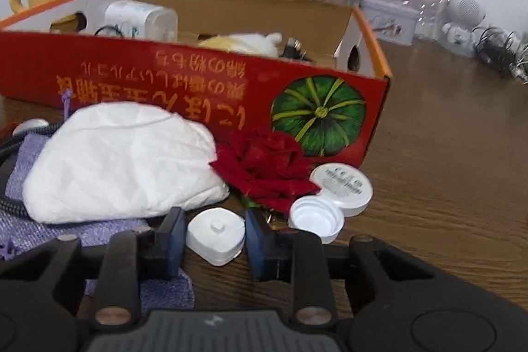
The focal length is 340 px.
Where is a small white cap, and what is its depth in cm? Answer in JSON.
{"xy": [215, 235], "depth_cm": 16.0}
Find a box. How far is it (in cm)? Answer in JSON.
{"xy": [169, 88], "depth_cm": 22.6}
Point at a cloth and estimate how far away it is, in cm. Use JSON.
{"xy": [127, 166], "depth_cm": 17.0}
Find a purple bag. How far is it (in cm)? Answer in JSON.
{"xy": [31, 228], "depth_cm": 14.8}
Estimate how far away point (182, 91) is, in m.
0.223
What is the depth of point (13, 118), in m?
0.259
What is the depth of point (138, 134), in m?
0.191
